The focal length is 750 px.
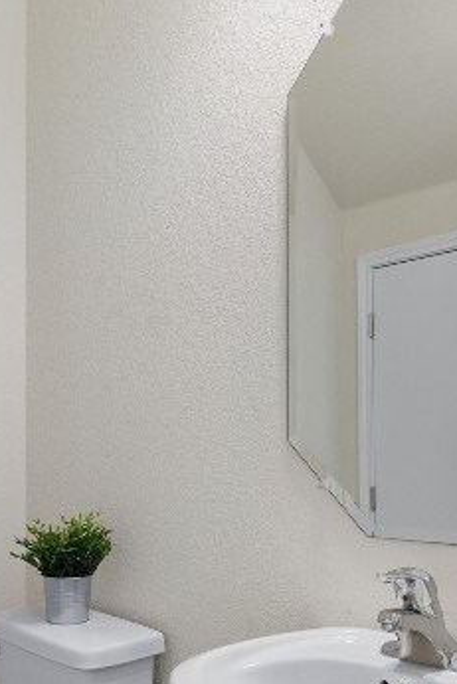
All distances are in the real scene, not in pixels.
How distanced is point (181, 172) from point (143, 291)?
259mm

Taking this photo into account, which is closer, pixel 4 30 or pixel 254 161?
pixel 254 161

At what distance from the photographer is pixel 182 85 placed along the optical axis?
1.63 metres

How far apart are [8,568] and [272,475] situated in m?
0.93

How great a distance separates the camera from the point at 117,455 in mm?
1684

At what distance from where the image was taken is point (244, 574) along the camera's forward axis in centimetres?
138

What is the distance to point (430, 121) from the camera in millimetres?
1231

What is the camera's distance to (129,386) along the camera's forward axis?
167cm

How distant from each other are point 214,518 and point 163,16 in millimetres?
1075

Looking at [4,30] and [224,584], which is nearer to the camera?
[224,584]

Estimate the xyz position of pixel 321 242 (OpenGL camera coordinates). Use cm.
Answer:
(15, 16, -134)

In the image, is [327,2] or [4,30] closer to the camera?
[327,2]

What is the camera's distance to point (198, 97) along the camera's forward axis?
1.59 metres

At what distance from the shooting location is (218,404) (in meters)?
1.47

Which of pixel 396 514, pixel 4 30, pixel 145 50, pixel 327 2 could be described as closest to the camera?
pixel 396 514

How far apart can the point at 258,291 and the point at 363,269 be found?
227 mm

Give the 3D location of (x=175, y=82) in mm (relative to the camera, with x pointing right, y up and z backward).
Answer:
(-121, 536, -1647)

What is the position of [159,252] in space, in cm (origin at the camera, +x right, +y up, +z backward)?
(-15, 19, -164)

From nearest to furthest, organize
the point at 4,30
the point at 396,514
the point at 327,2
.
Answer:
the point at 396,514, the point at 327,2, the point at 4,30

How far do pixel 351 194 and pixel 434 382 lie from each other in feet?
1.15

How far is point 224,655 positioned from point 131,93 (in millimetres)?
1247

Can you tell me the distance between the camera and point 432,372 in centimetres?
118

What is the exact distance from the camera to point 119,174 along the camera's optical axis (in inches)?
69.3
